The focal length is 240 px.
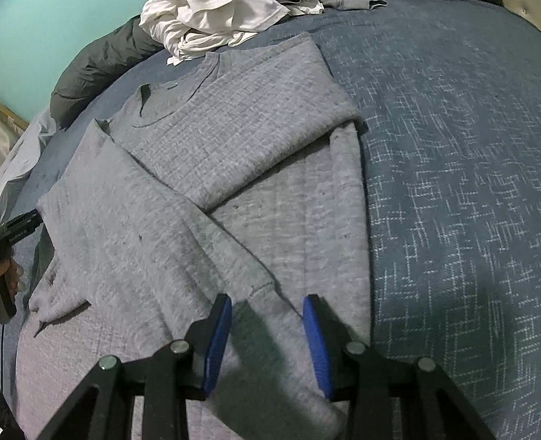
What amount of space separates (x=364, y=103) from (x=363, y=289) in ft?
0.506

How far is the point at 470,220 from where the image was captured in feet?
0.338

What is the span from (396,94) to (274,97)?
0.109m

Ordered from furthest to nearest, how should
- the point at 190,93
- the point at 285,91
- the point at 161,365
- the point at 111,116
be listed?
1. the point at 111,116
2. the point at 190,93
3. the point at 285,91
4. the point at 161,365

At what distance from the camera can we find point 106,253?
0.176 metres

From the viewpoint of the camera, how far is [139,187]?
193 mm

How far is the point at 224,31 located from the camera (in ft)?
1.284

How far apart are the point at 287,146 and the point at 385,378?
150 millimetres

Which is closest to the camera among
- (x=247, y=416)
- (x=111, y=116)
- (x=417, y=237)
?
(x=247, y=416)

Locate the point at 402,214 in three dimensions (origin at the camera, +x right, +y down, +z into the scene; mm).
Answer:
(73, -4, 122)

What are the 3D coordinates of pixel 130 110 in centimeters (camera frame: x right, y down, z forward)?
(-26.2, -21.3, 37.6)

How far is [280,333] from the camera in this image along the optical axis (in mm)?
112

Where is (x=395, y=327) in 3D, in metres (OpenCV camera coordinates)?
(0.060, 0.050, 0.098)

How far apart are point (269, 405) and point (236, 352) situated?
0.033 meters

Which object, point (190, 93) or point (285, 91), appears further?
point (190, 93)

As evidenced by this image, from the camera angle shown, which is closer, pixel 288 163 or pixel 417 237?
pixel 417 237

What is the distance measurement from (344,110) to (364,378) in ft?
0.562

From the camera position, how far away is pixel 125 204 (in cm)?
19.3

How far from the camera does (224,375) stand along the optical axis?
0.103 meters

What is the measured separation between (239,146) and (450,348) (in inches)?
7.56

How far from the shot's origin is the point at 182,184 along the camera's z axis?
19.1cm

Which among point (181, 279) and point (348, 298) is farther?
point (181, 279)

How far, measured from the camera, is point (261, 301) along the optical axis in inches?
4.78
